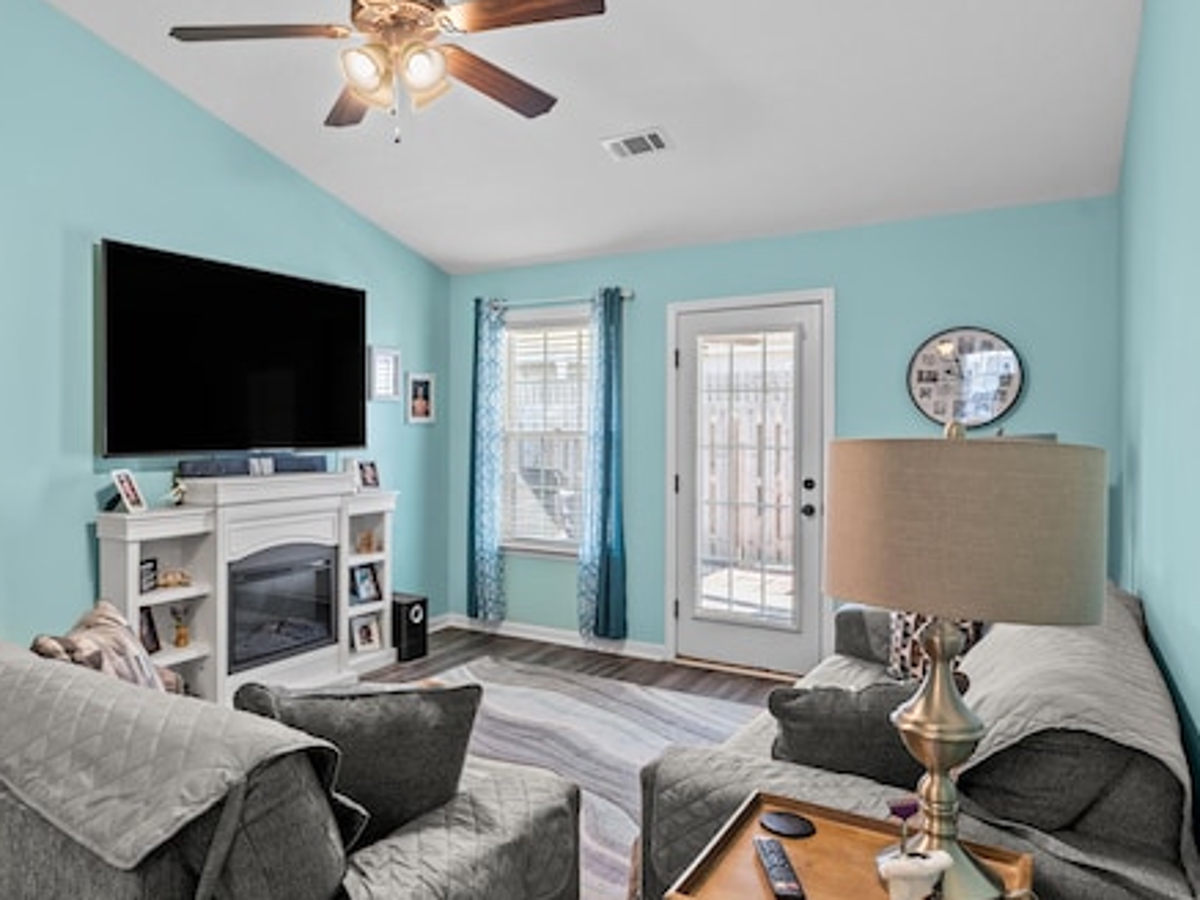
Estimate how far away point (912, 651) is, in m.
3.11
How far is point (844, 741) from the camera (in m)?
1.78
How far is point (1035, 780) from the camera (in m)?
1.47
